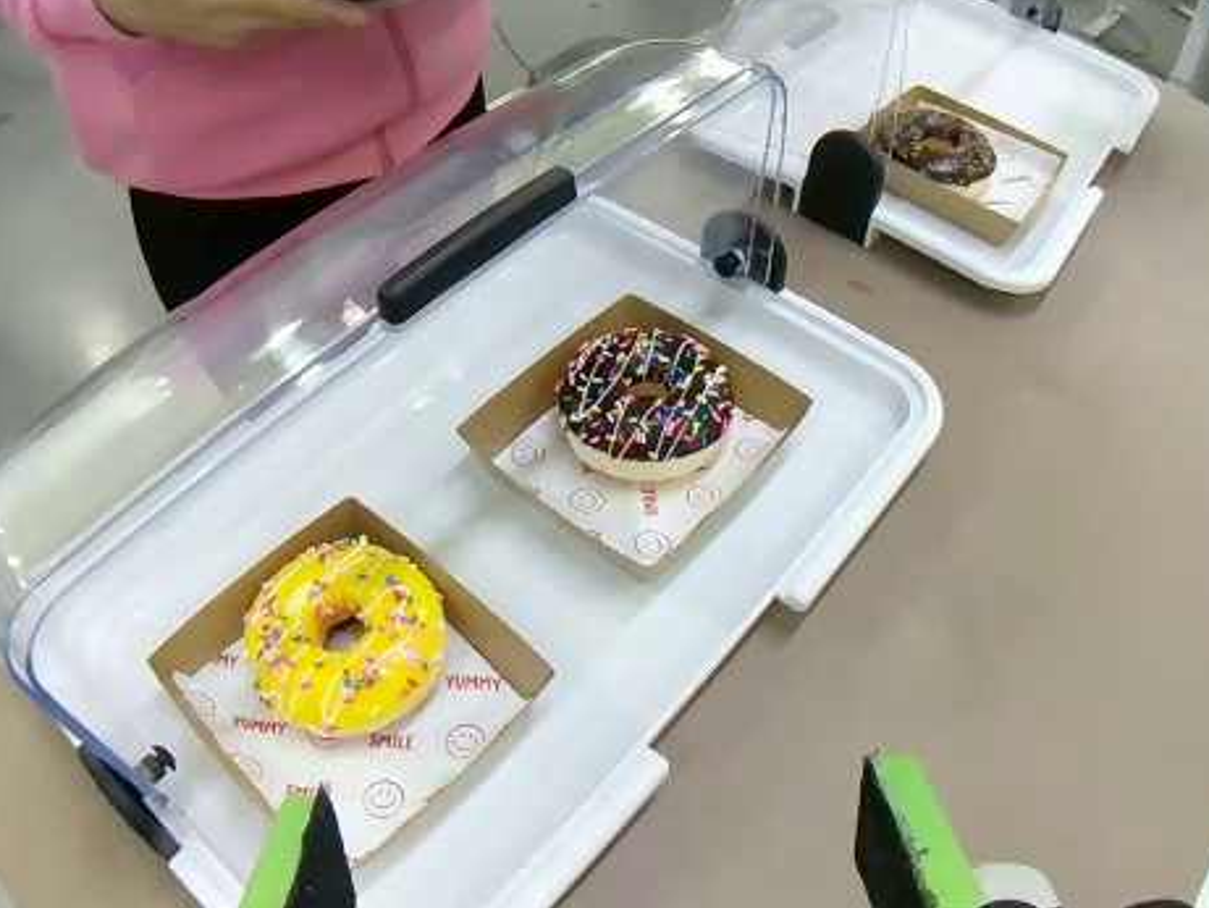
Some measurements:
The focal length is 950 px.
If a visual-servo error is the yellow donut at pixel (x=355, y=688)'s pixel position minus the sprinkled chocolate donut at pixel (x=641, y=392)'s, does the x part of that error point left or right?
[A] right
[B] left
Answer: [B]
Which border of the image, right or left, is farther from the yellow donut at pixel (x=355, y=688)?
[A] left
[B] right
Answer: [B]
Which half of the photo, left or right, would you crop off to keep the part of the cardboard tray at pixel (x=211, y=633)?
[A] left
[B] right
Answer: [B]
